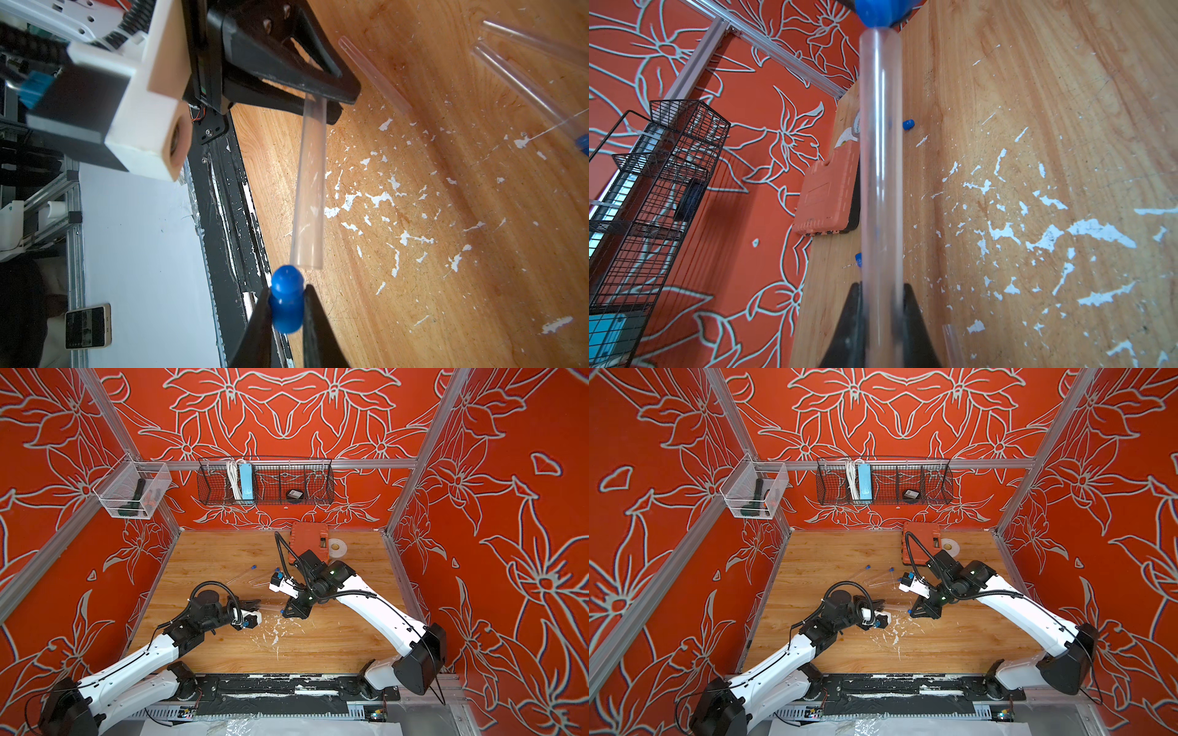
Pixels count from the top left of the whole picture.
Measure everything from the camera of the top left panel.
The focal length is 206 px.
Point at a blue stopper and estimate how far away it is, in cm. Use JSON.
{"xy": [287, 300], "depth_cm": 8.3}
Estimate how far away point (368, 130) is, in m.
0.294
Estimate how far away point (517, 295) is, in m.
0.216
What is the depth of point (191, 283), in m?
0.379
